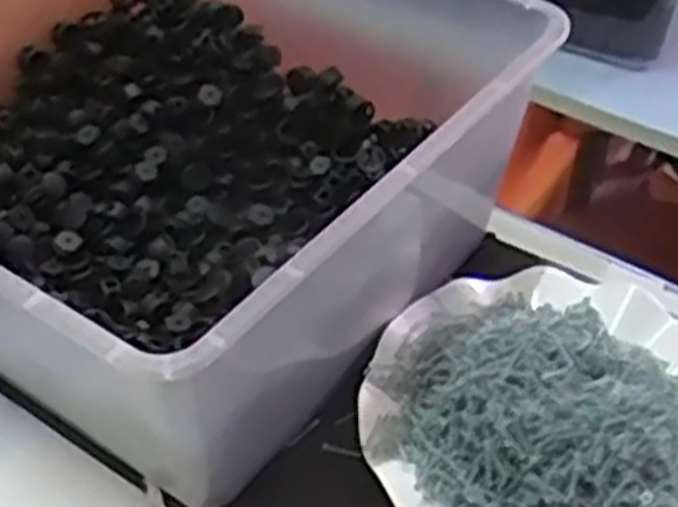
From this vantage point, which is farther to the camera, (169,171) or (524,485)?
(169,171)

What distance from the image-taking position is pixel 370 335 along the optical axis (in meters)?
0.540

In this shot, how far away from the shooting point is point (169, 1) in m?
0.676

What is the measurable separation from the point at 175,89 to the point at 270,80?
0.067 meters

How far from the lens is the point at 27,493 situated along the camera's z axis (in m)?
0.509

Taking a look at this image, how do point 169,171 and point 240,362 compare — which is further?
point 169,171

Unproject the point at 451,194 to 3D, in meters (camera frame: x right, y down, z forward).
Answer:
(0.072, -0.037, 0.669)

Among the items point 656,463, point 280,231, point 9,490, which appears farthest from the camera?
point 280,231

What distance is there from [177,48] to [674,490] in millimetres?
398

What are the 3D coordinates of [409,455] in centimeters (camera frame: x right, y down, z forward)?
(3.2, 9.3, 47.9)

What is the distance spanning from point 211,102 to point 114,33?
0.244ft

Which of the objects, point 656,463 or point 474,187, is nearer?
point 656,463

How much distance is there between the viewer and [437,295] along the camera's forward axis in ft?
1.838

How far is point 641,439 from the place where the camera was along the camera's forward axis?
0.458 metres

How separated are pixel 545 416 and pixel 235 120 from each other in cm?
28.6

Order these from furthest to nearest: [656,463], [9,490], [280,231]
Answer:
[280,231]
[9,490]
[656,463]

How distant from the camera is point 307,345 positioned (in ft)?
1.663

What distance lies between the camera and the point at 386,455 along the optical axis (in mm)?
482

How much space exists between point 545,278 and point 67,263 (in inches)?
10.20

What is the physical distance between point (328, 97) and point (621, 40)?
0.188 metres

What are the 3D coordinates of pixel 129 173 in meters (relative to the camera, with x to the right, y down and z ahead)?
(-0.126, -0.048, 0.634)

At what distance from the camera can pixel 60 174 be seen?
2.029ft

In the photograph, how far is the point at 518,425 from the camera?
0.461m
